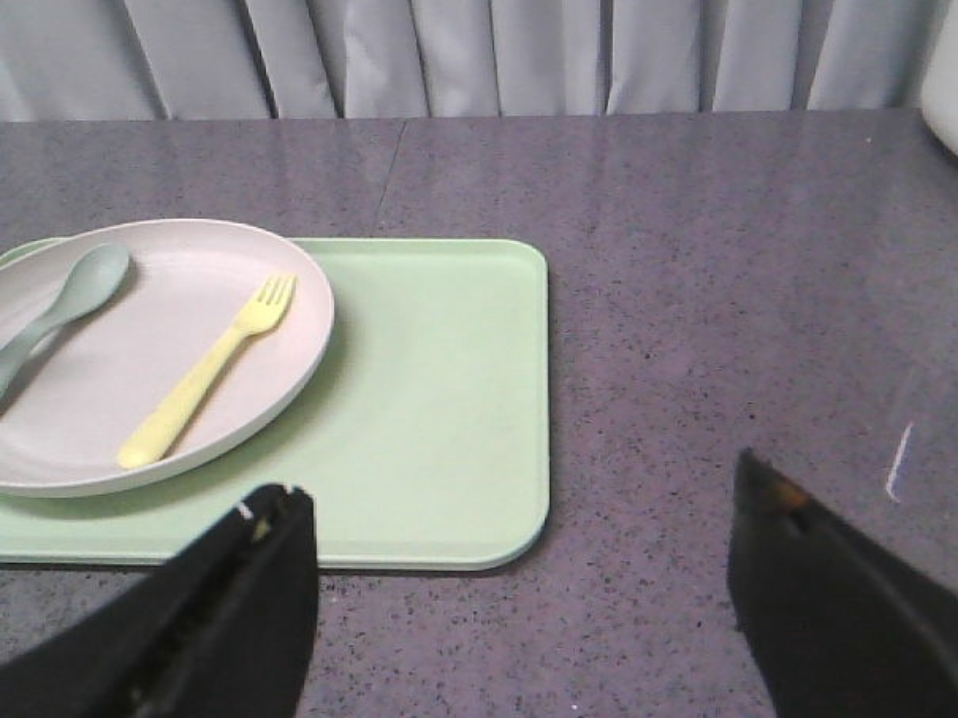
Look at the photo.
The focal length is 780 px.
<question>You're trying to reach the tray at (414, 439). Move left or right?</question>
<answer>I'd say left.</answer>
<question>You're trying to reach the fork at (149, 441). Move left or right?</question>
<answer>I'd say left.</answer>
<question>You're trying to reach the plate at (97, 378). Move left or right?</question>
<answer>I'd say left.</answer>
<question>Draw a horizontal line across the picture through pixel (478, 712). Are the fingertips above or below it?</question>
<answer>The fingertips appear above pixel (478, 712) in the picture.</answer>
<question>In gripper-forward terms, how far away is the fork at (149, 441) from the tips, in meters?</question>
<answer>It's 0.258 m.</answer>
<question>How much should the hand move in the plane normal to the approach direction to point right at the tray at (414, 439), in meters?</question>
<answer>You'd move 0.051 m left and 0.131 m down.</answer>
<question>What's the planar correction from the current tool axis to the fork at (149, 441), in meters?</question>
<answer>Move 0.187 m left and 0.130 m down.</answer>
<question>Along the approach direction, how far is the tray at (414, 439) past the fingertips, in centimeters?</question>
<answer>About 26.2 cm.</answer>
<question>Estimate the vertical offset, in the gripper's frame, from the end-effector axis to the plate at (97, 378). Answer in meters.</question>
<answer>You'd move 0.118 m down.</answer>
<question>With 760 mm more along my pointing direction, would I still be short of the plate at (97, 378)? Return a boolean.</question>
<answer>false</answer>
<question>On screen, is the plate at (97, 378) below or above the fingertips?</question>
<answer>The plate at (97, 378) appears above the fingertips in the image.</answer>
